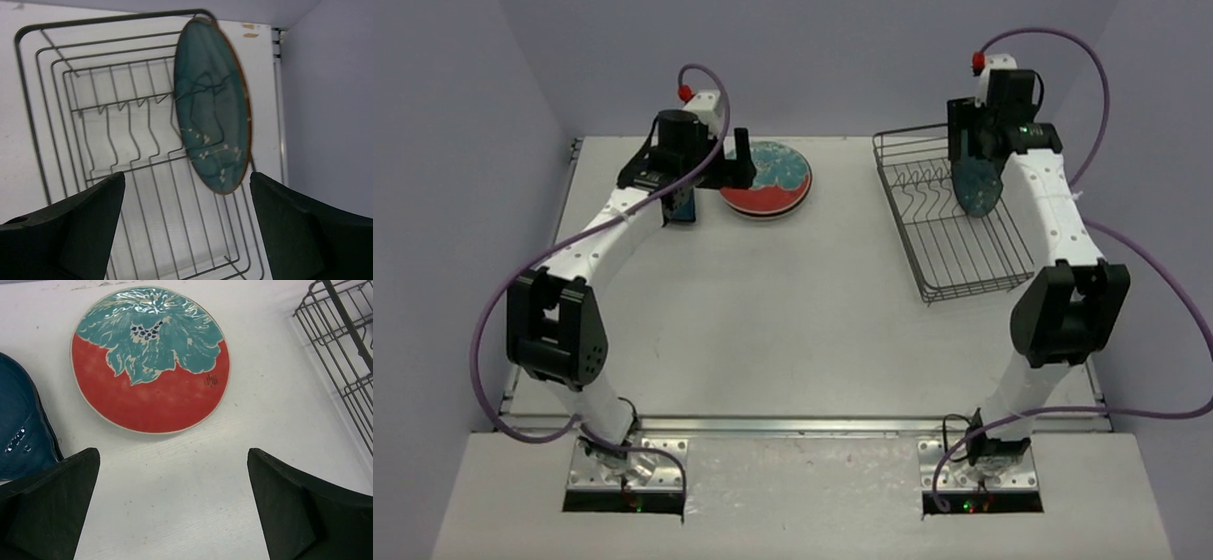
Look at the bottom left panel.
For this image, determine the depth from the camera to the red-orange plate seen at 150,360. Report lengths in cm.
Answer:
Roughly 34.5cm
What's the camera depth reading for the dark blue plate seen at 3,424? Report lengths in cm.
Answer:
Roughly 29.2cm
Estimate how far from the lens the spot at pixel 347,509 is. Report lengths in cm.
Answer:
Roughly 6.1cm
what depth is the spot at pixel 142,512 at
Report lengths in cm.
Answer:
Roughly 33.7cm
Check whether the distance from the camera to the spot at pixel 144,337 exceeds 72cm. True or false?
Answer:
False
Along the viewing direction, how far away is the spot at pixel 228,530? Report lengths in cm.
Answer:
Roughly 35.8cm
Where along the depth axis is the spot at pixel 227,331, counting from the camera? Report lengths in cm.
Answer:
Roughly 42.0cm
